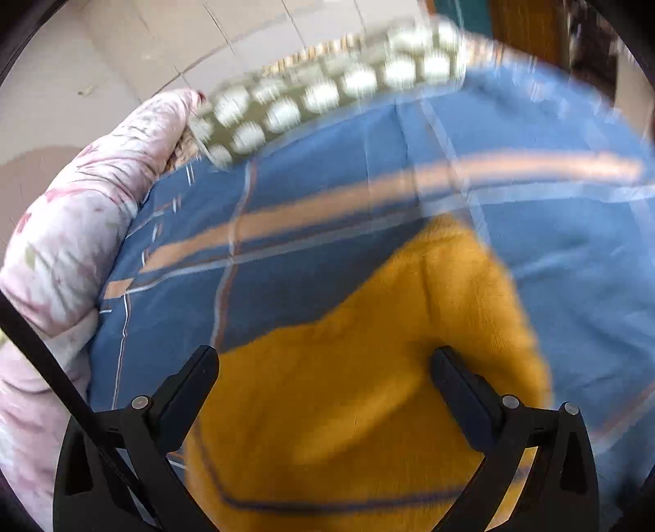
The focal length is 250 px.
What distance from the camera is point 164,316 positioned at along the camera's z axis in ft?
0.694

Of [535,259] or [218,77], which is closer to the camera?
[535,259]

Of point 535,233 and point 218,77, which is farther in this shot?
point 218,77

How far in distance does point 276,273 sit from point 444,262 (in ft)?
0.400

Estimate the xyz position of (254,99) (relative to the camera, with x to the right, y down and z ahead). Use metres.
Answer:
(-0.087, -0.212, 0.241)

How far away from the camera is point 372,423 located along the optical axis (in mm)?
94

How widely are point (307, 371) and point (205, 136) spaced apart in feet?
1.006

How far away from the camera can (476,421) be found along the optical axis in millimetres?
63

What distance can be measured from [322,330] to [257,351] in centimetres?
4.1

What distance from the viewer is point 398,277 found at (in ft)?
0.414

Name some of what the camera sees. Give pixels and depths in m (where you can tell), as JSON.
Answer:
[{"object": "pink floral quilt", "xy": [69, 244]}, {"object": "blue patterned bedspread", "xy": [286, 228], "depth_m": 0.206}, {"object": "mustard-yellow knit garment", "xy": [360, 380], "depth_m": 0.105}]

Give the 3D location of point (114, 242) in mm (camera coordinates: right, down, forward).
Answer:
(-380, -60, 332)

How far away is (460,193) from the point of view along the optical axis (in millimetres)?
158

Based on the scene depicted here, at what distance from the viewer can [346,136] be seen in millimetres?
236

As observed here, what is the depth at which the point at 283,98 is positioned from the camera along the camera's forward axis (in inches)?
9.62

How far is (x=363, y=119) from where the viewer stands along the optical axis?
240 millimetres
